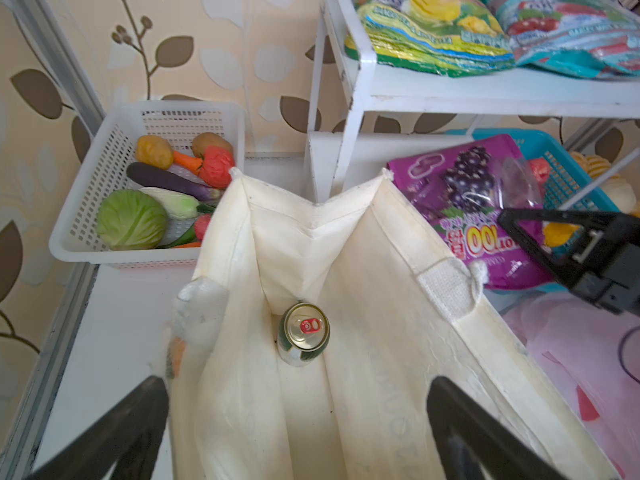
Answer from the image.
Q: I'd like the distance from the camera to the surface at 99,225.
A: 38.3 cm.
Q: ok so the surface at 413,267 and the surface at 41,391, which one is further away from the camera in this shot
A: The surface at 41,391.
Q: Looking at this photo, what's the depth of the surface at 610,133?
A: 74.9 cm.
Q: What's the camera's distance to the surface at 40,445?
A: 31.1 cm.
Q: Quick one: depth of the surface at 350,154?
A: 23.6 cm.
